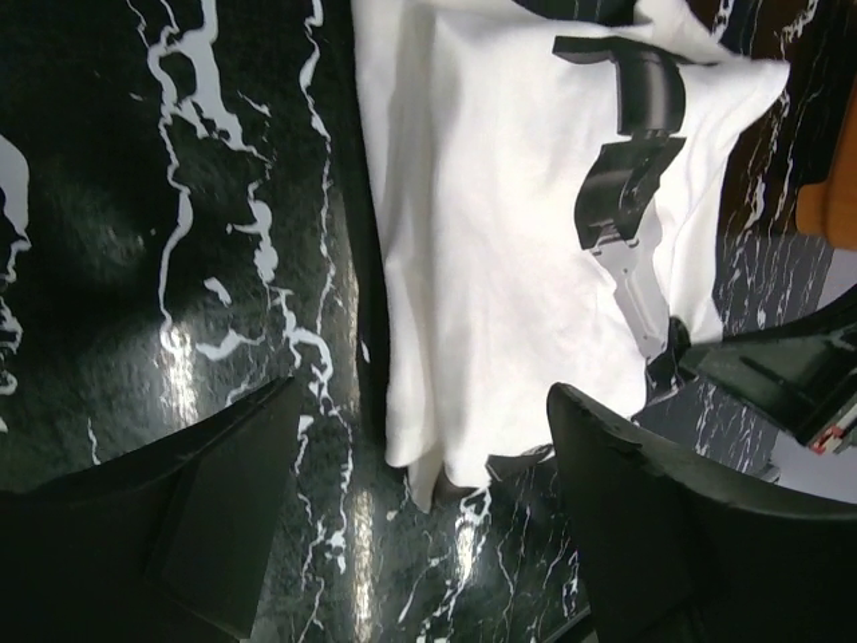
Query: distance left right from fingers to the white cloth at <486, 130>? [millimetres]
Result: right by 22 millimetres
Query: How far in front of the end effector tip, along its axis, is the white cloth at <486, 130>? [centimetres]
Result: around 9.5 centimetres
